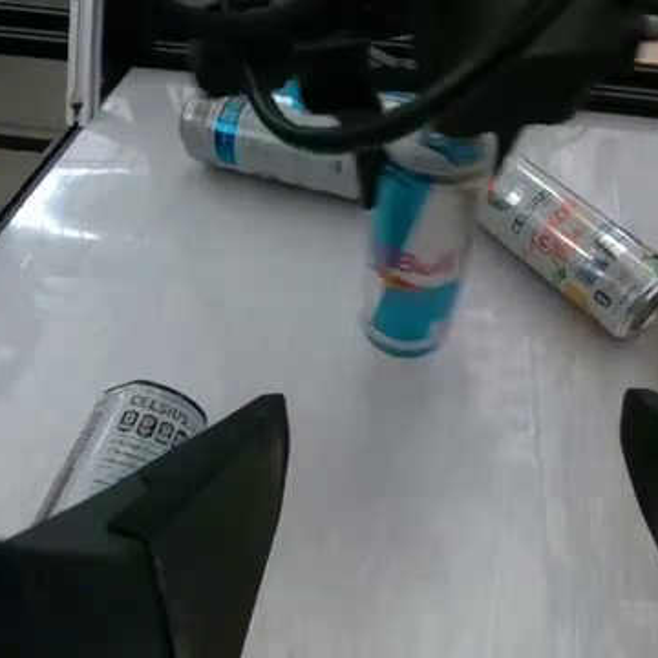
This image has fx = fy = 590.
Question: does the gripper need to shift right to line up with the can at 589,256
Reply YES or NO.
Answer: YES

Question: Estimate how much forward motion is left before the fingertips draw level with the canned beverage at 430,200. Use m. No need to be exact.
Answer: 0.16m

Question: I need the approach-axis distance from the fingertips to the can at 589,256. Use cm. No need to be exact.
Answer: 27cm

